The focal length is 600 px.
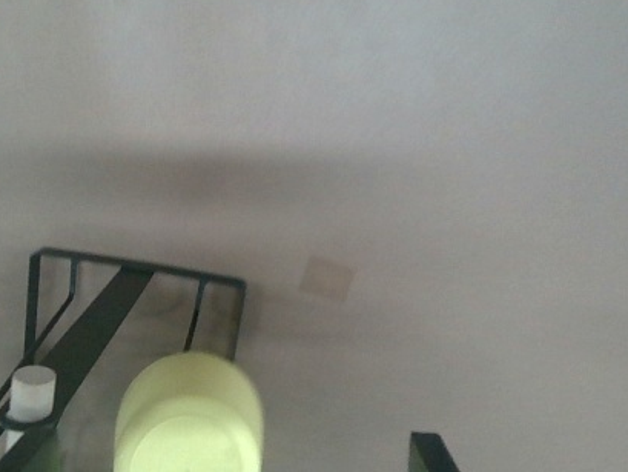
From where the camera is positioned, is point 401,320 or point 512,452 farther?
point 512,452

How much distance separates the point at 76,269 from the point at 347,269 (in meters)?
0.167

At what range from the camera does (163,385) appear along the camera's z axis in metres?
0.253

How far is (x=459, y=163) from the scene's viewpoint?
1.162 ft

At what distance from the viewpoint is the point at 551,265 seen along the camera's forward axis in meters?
0.371

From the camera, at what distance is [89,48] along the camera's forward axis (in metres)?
0.329

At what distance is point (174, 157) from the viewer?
346 millimetres

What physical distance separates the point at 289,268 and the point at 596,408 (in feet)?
0.723

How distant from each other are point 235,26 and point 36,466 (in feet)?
0.860

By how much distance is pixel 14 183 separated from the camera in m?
0.345

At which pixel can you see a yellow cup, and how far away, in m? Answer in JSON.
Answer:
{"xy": [188, 448], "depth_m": 0.224}

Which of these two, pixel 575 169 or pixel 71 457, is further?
pixel 71 457

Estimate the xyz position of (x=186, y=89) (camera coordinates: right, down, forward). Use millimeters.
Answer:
(-74, -84, 337)

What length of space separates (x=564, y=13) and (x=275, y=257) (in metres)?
0.215

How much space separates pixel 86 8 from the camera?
1.064 ft

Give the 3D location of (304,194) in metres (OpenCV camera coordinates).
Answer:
(-0.006, -0.025, 0.355)

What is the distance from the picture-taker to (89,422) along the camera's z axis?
384mm

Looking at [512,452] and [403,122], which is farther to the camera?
[512,452]
